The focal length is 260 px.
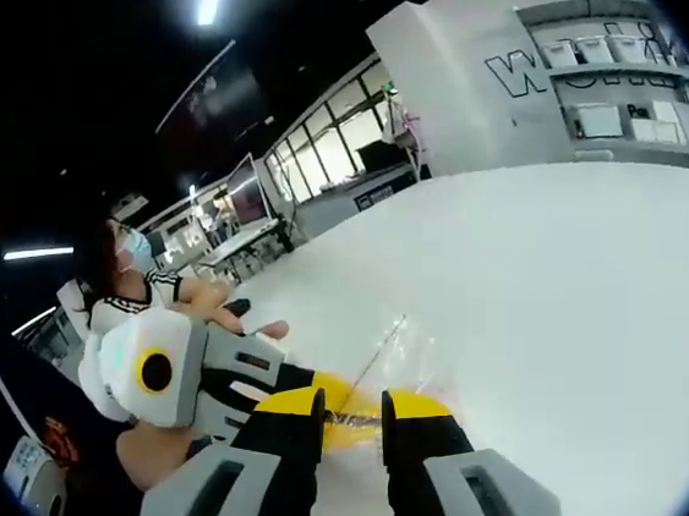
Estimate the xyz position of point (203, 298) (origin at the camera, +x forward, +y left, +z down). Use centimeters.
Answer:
(65.5, 40.4, 11.3)

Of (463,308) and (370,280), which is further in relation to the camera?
(370,280)

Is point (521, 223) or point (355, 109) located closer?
point (521, 223)

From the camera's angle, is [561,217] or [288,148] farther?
[288,148]

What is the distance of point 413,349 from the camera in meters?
0.259

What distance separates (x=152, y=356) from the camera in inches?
4.15

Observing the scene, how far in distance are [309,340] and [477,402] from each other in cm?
25.0

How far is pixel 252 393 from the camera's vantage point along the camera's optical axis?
28.2 centimetres

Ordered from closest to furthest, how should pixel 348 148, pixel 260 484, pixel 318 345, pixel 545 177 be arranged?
pixel 260 484 → pixel 318 345 → pixel 545 177 → pixel 348 148

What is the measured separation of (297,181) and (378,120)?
8.432ft

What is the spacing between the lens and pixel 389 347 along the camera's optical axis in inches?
10.86

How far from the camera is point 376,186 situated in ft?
8.534

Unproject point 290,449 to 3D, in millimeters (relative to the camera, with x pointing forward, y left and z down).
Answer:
(62, 17, 58)

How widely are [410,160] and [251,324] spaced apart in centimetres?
283.3

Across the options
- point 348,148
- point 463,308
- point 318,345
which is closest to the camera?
point 463,308

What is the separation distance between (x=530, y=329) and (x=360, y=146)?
435.2 centimetres

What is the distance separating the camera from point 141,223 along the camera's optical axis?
446.5 centimetres

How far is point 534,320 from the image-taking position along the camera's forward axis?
0.207 m

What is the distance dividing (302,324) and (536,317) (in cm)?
33.6

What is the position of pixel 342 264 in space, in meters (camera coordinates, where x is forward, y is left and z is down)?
(0.596, 0.005, 0.016)

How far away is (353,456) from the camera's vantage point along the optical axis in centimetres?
16.3

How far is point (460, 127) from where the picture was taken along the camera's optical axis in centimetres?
217.1

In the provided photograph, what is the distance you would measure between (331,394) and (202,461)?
10.7cm
